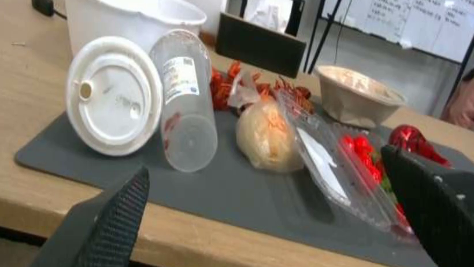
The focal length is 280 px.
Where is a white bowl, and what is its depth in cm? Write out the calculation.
Pixel: (358, 101)
Edges: (320, 84), (389, 115)
Apparent span = √((389 - 320)² + (115 - 84)²) = 76 px
Physical span ≈ 13.7 cm
Distance from the camera = focal length × physical span / apparent span = 280 × 13.7 / 76 = 50.5 cm
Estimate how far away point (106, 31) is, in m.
0.356
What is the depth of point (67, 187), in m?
0.231
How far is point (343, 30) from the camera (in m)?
2.722
